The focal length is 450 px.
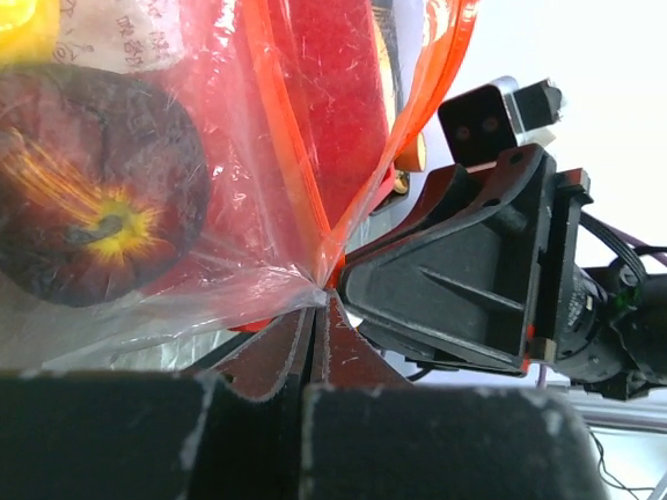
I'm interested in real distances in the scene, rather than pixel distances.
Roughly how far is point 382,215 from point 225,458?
63.8cm

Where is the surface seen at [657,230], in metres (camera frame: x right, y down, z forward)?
(0.464, -0.027, 0.637)

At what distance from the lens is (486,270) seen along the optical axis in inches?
7.38

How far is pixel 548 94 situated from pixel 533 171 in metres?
0.068

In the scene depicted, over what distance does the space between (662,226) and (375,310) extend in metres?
0.667

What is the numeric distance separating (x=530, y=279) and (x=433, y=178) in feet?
0.267

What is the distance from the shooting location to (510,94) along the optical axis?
237mm

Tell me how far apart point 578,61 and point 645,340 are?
54.1 centimetres

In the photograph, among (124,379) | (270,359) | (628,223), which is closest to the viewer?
(124,379)

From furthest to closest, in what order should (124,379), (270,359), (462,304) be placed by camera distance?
1. (462,304)
2. (270,359)
3. (124,379)

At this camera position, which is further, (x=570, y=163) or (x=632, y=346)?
(x=570, y=163)

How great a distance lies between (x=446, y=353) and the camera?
19.4 cm

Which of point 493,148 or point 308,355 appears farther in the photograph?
point 493,148

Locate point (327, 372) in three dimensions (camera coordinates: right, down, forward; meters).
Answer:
(-0.001, 0.022, 0.080)

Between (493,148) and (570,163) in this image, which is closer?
(493,148)

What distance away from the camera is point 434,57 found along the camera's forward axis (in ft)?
0.496

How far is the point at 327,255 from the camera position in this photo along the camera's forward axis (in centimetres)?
14.5

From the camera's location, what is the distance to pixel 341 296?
0.474 ft

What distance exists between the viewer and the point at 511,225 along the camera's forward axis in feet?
0.624

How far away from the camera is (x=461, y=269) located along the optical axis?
0.178 m

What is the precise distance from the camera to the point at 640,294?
0.743 ft

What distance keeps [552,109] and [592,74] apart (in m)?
0.487

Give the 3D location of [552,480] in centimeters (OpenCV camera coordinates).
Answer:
(1.4, 1.5, 2.9)
